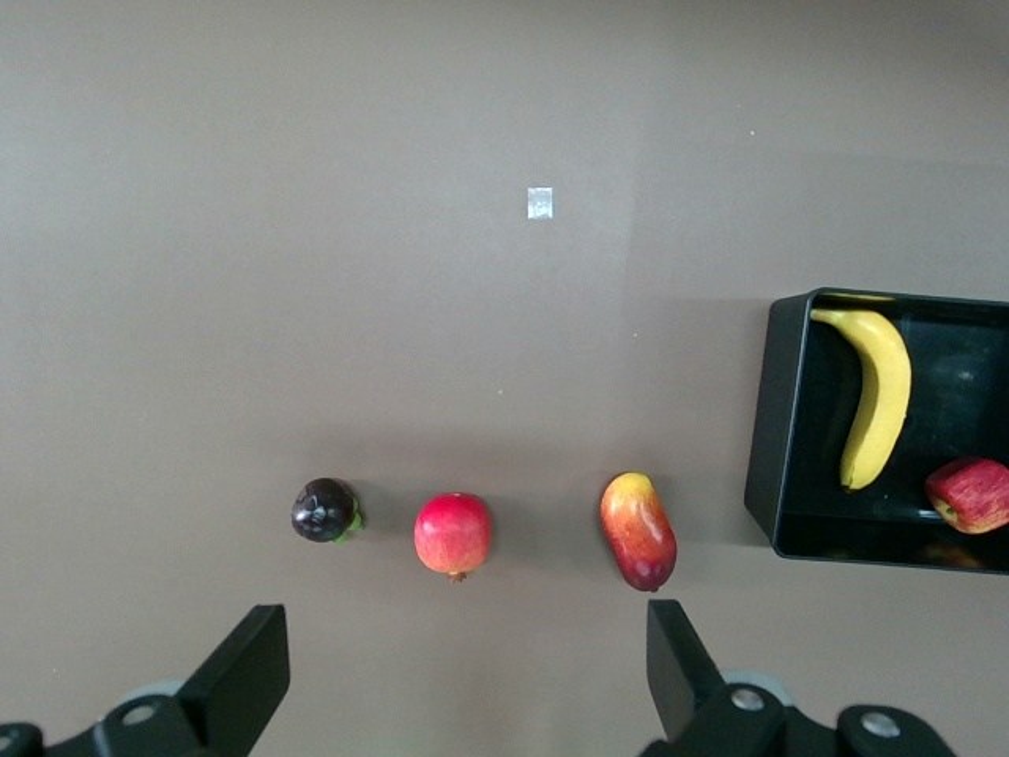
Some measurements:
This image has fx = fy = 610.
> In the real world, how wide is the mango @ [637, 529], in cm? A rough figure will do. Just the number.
7
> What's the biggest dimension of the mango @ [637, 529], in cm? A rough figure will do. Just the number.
11
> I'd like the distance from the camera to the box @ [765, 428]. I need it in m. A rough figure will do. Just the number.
0.59
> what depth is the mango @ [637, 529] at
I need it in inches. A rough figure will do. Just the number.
23
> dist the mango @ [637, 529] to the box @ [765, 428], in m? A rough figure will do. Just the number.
0.16
